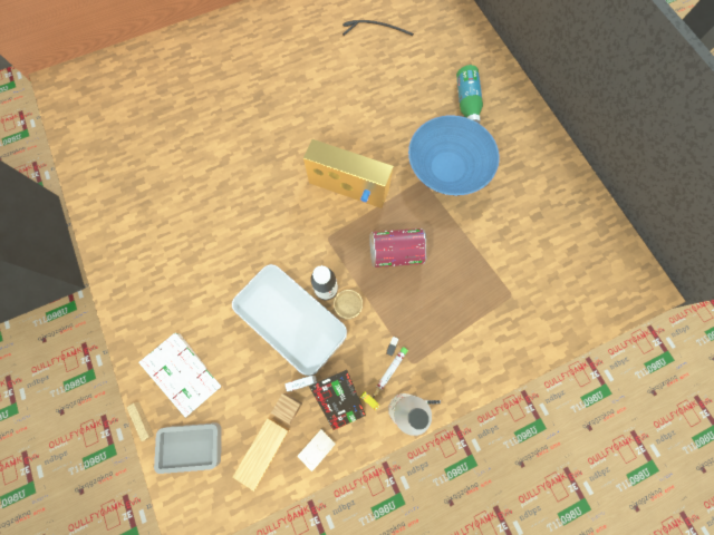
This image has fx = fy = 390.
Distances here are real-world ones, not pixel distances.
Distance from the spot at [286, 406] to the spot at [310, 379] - 7.2cm
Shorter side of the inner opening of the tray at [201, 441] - 6.1cm
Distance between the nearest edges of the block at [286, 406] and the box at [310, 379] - 1.1cm
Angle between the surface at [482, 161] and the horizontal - 42°
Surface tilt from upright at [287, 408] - 90°
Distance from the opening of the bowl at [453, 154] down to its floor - 5.4cm
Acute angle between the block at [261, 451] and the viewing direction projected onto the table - 29°
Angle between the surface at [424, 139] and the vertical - 45°
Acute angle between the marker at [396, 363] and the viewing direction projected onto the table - 35°
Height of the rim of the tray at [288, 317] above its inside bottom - 3.2cm
